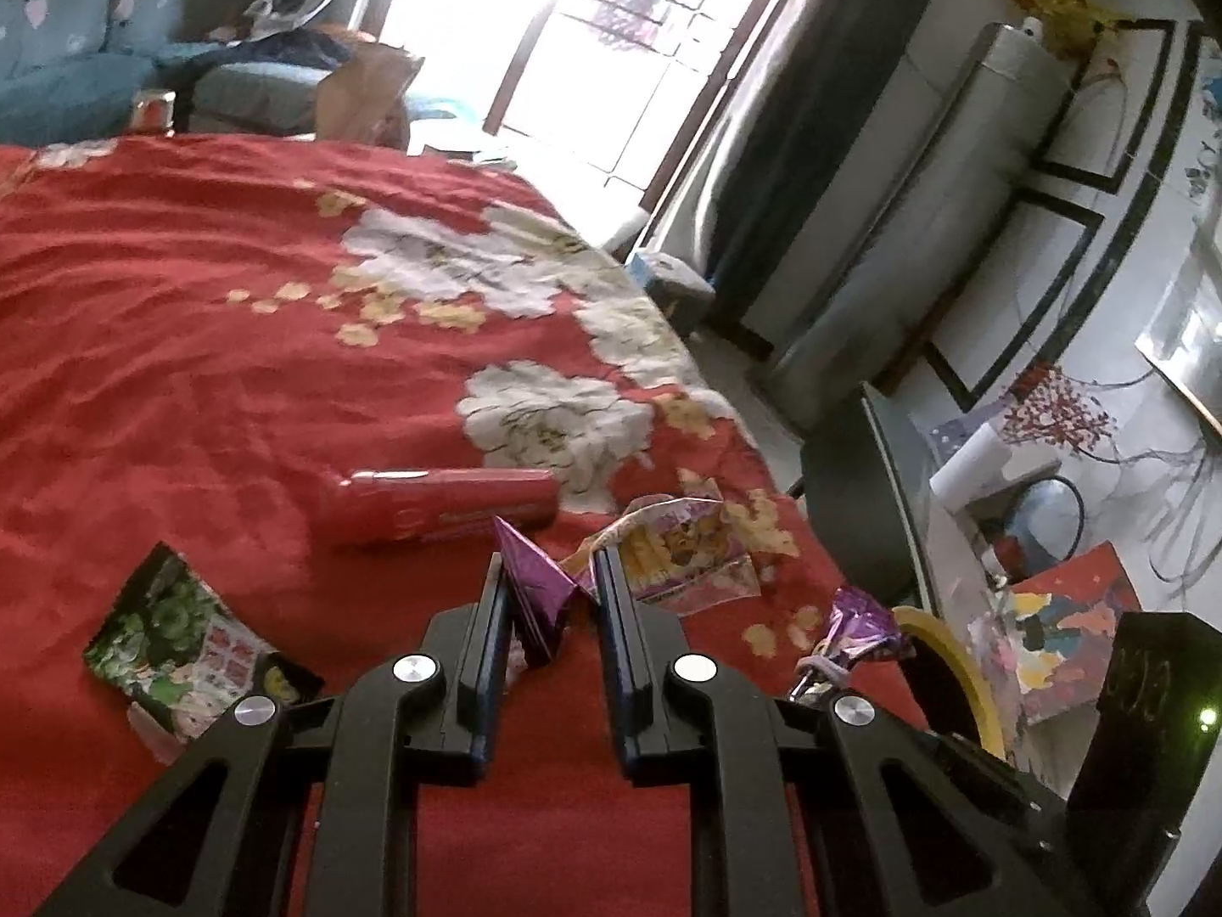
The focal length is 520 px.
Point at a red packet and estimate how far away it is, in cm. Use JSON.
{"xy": [447, 506], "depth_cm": 18.4}
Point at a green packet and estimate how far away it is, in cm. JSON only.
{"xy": [193, 646], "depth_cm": 11.9}
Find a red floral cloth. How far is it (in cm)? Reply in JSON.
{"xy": [167, 332], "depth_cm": 20.0}
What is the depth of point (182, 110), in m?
1.151
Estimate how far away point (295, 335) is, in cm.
23.7
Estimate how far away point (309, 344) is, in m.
0.236
